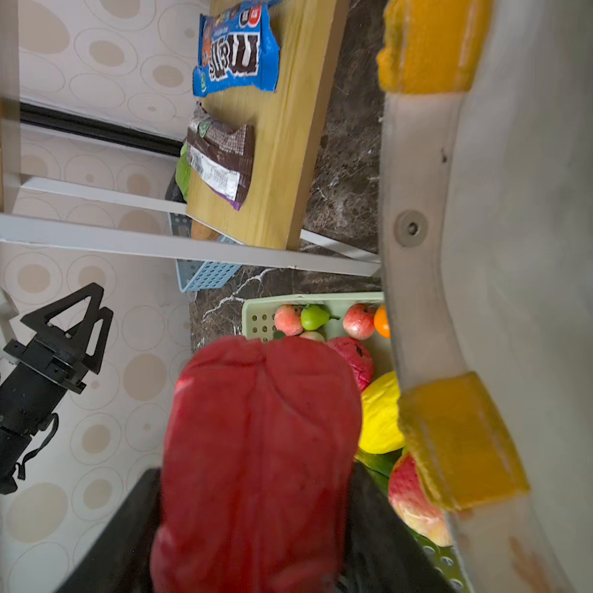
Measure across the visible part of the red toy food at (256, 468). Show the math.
Real size ≈ 4.5 cm
Opposite edges: (163, 458), (348, 479)
Apparent size = √((348 − 163)² + (479 − 458)²) = 186 px
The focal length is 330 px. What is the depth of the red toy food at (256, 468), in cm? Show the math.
Depth = focal length × real size ÷ apparent size = 330 × 4.5 ÷ 186 = 8.0 cm
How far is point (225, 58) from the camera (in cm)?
26.6
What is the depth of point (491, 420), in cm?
12.0
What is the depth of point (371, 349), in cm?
35.9
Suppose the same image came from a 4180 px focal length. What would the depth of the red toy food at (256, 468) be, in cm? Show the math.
Depth = focal length × real size ÷ apparent size = 4180 × 4.5 ÷ 186 = 101.1 cm
